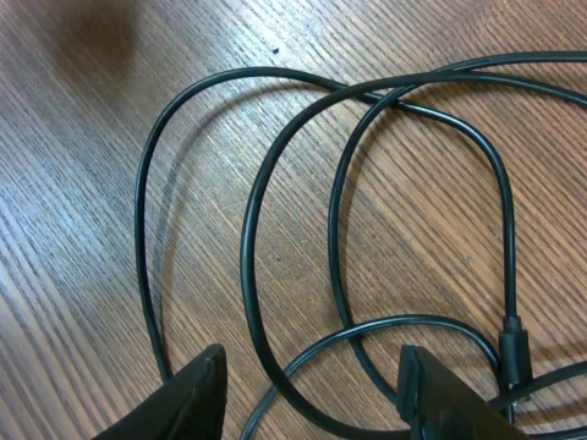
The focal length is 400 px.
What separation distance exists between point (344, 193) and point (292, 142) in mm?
28

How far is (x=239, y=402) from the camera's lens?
14.7 cm

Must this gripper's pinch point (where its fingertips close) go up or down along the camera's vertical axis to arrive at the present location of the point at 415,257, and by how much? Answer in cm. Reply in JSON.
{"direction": "up", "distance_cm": 2.1}

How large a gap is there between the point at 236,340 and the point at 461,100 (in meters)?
0.120

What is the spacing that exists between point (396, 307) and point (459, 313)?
2.1 centimetres

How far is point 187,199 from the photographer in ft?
0.515

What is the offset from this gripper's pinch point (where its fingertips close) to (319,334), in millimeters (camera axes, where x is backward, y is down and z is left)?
(-48, 7, -4)

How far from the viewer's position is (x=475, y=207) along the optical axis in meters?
0.135

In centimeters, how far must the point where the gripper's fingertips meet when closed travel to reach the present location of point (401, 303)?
5.4

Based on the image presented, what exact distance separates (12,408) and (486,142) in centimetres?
21.0

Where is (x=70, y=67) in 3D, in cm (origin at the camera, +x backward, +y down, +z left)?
(-17.3, -6.4, 9.4)

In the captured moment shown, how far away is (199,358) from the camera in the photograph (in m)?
0.084

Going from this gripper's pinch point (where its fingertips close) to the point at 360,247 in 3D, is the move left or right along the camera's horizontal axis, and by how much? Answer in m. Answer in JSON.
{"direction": "right", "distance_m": 0.018}

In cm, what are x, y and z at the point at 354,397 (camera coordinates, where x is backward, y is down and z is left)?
(-13.8, 6.3, -2.2)

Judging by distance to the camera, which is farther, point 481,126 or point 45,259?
point 45,259

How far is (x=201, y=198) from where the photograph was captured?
15.6 cm

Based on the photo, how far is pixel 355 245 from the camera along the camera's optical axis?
14.2 centimetres

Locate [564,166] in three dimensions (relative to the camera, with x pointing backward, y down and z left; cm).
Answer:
(-12.9, -1.8, -9.3)

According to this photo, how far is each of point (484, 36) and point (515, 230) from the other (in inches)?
2.80

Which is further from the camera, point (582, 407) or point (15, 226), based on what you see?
point (15, 226)

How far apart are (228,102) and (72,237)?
0.276 feet

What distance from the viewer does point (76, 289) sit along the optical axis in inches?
6.49

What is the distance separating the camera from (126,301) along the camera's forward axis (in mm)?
160

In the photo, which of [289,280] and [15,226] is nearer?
[289,280]

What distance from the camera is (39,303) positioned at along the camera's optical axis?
16.8 cm
